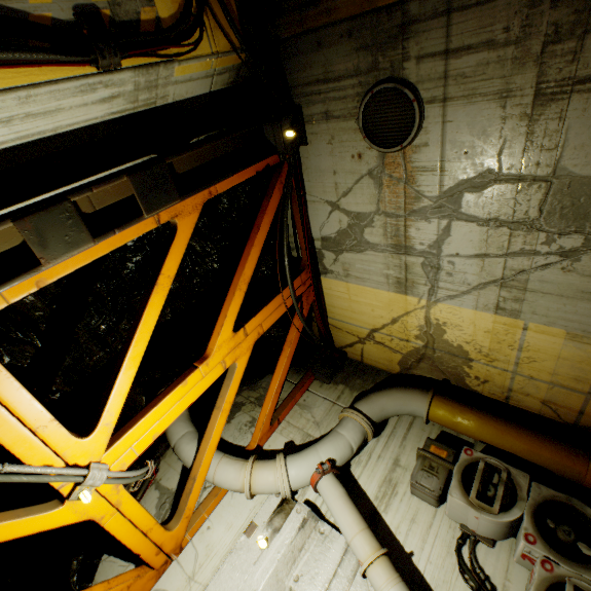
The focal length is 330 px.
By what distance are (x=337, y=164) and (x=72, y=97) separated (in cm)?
335

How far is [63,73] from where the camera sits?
8.57ft

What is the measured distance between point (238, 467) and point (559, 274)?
509 centimetres

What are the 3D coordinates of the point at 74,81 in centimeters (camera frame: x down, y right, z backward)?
(-180, -186, -267)

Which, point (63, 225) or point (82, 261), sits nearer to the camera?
point (63, 225)

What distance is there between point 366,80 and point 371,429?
5.07m

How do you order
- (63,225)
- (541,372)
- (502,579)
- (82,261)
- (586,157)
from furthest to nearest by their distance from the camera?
(541,372)
(502,579)
(586,157)
(82,261)
(63,225)

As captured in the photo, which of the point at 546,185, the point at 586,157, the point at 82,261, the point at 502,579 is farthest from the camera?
the point at 502,579

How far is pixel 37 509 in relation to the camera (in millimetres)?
3324

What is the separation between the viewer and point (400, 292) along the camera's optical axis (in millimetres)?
5599

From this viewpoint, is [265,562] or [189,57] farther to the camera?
[265,562]

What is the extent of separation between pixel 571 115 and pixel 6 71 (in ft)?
15.9

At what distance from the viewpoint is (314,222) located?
5.83 metres

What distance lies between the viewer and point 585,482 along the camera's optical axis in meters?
4.47

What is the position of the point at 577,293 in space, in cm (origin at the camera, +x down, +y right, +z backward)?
(-3, 337, -405)

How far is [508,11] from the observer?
301 cm

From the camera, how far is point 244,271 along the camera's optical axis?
4.81 metres

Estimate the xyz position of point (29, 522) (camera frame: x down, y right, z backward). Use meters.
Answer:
(2.23, -2.62, -3.21)

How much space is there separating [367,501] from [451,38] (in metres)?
6.07

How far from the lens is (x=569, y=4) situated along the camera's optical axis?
2790mm

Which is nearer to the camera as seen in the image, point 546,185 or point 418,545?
point 546,185

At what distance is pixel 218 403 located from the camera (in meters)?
5.15

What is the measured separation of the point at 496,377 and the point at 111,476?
5.66 m
